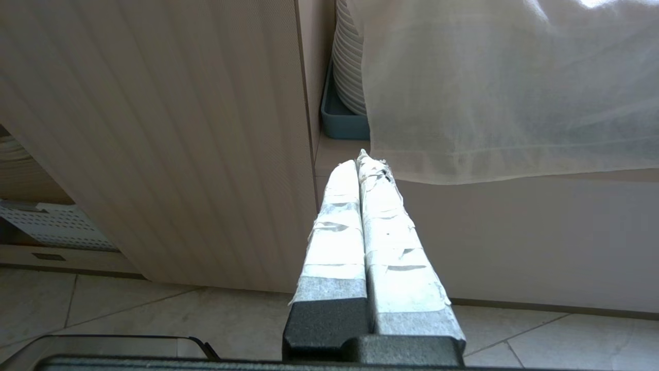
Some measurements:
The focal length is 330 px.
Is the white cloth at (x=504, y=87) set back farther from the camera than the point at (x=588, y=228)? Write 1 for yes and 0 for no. 0
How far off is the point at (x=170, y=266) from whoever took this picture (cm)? approx. 67.4 centimeters
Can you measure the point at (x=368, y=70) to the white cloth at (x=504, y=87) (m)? approx. 0.162 meters
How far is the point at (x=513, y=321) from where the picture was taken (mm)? approx. 687 millimeters
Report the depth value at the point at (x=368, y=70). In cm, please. approx. 40.2 centimeters
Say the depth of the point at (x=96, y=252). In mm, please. approx. 727 millimeters
